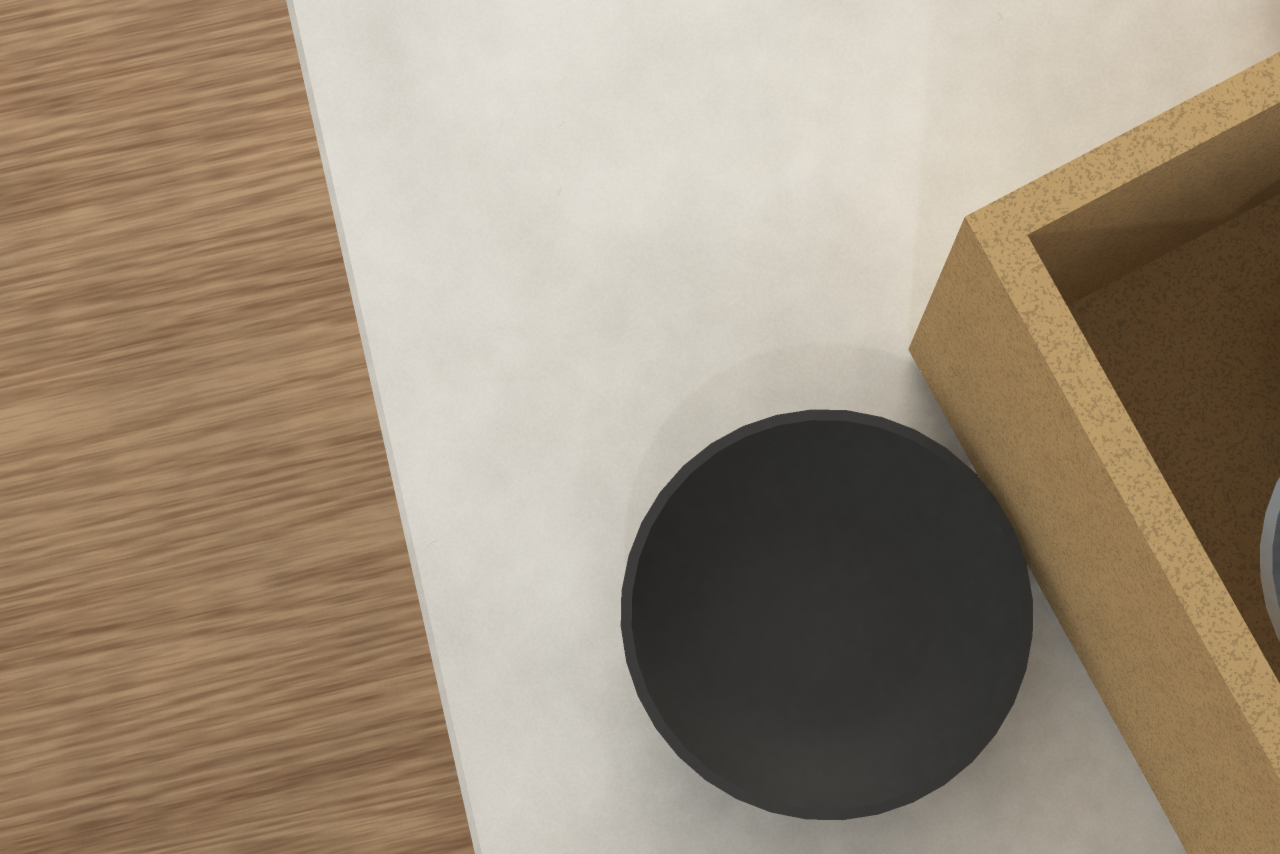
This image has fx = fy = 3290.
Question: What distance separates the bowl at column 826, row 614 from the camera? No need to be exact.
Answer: 92 cm.

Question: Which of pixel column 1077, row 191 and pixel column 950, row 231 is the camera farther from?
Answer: Pixel column 950, row 231.

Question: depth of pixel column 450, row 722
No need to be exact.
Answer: 92 cm.

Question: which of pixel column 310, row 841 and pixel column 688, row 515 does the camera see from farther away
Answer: Pixel column 310, row 841.

